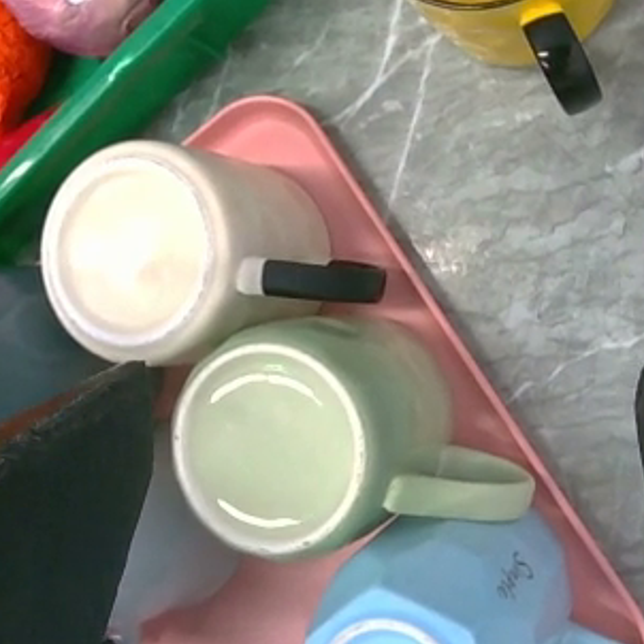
One person says the light blue ceramic mug seen at (x=442, y=621) is left of the teal mug seen at (x=310, y=425) in the camera view; another says right. Which word did the correct person use: right or left? Answer in JSON.
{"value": "right"}
Starting above the teal mug seen at (x=310, y=425), does the gripper need to move left in the image to reach the light blue ceramic mug seen at (x=442, y=621)? Answer in JSON.
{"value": "no"}
Which of the teal mug seen at (x=310, y=425) or the light blue ceramic mug seen at (x=442, y=621) survives longer if the picture is cropped downward from its top? Answer in JSON.
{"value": "the light blue ceramic mug"}
